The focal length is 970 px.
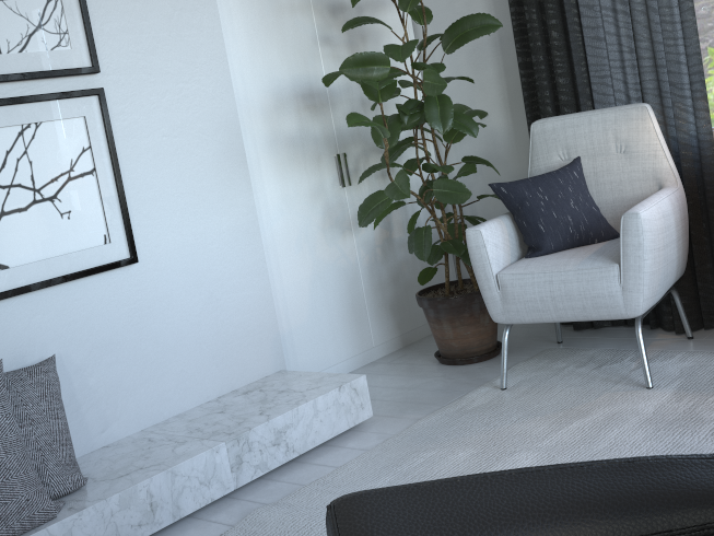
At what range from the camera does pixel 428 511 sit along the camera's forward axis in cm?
126

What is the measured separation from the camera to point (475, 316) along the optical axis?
348cm

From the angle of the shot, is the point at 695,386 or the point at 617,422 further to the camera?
the point at 695,386

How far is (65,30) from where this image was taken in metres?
2.71

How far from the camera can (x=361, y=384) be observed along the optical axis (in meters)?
3.03

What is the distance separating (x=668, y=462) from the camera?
49.9 inches

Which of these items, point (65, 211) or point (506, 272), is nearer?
point (65, 211)

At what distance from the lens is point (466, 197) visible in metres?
3.29

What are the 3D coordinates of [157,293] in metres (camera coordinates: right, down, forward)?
(-0.60, 0.08, 2.95)

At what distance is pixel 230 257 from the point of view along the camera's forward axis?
316 centimetres

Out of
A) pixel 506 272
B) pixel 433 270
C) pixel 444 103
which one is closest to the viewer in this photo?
pixel 506 272

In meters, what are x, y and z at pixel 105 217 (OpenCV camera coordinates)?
(-0.73, -0.15, 2.80)

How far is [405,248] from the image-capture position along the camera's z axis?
13.0 ft

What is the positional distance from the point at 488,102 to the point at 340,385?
1516 millimetres

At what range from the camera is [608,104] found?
3.46 m

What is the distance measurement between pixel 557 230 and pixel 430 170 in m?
0.57

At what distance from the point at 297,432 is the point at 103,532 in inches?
26.0

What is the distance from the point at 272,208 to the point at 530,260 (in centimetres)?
94

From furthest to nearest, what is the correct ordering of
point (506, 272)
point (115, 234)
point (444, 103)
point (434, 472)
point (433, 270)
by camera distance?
1. point (433, 270)
2. point (444, 103)
3. point (506, 272)
4. point (115, 234)
5. point (434, 472)

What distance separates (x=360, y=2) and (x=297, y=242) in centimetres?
104

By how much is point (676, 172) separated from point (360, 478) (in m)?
1.51

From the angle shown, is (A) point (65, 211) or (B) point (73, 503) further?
(A) point (65, 211)

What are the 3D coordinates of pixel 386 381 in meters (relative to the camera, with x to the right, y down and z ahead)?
(0.11, 0.40, 3.51)
